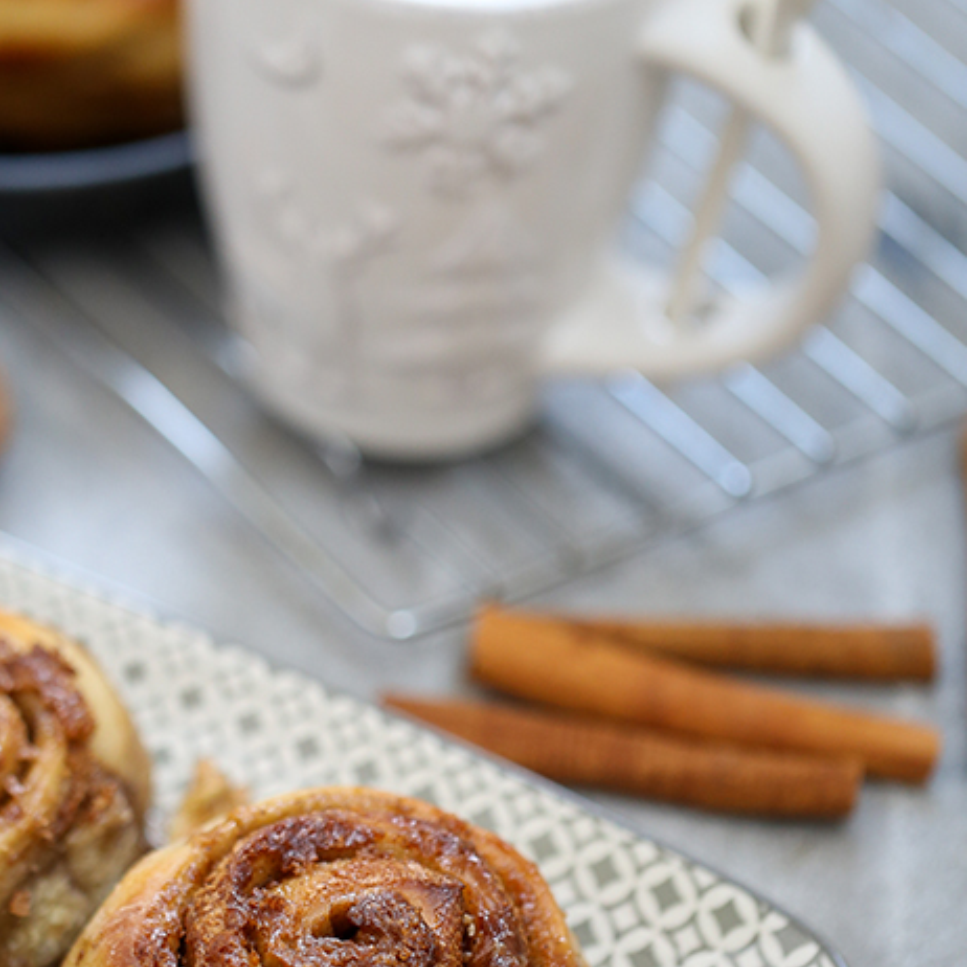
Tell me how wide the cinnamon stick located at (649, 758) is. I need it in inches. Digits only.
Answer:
0.5
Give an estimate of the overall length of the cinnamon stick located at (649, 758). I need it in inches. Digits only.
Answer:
3.7
